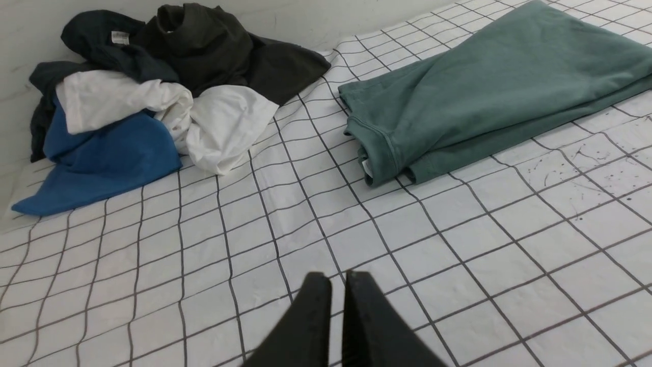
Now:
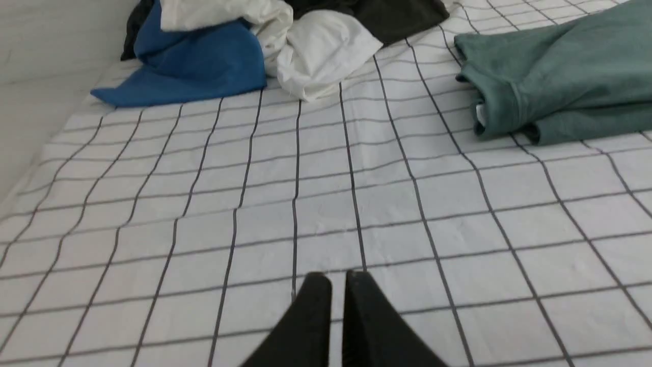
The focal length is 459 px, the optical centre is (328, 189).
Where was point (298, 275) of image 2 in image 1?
[247, 351]
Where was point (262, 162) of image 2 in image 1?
[193, 246]
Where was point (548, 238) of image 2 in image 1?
[434, 268]
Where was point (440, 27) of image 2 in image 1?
[325, 79]
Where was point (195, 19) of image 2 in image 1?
[100, 118]
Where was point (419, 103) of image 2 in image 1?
[319, 159]
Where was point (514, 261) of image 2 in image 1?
[411, 294]
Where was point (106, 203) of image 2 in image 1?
[57, 322]
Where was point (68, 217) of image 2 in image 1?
[23, 345]
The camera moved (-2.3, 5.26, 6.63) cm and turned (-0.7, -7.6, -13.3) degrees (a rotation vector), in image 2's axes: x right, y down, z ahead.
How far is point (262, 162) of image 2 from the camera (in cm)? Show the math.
In image 1: (193, 246)
Lens distortion: small
Without the rotation = (193, 246) rotated by (0.7, 7.6, 13.3) degrees = (248, 214)
Parallax in y = 214 - 162 = 52 px
Pixels from centre = 214 - 189 = 25 px
Depth = (focal length · move down - pixels from centre · move ahead) / parallax = (459 · 5.26 - 25 · 6.63) / 52 = (2414.34 - 165.75) / 52 = 2248.59 / 52 = 43.2 cm
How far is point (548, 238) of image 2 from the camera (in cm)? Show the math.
In image 1: (434, 268)
Lens distortion: small
Without the rotation = (434, 268) rotated by (0.7, 7.6, 13.3) degrees = (478, 295)
Parallax in x = 478 - 548 = -70 px
Pixels from centre = 478 - 328 = 150 px
Depth = (focal length · move right - pixels from centre · move ahead) / parallax = (459 · (-2.3) - 150 · 6.63) / (-70) = (-1055.7 - 994.5) / (-70) = -2050.2 / (-70) = 29.3 cm
